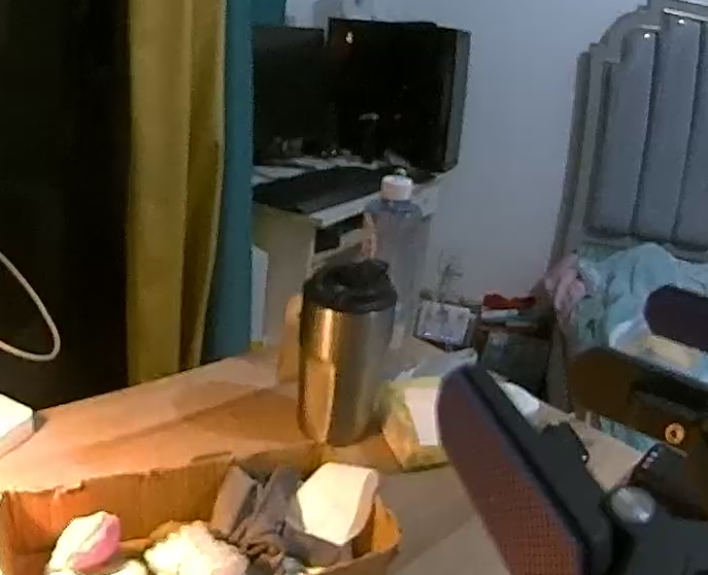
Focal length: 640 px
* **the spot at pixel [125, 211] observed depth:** 1.06m
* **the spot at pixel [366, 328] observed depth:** 0.56m
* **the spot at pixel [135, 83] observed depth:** 0.94m
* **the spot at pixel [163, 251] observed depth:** 1.08m
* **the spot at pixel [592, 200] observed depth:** 2.13m
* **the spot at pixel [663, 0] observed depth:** 1.85m
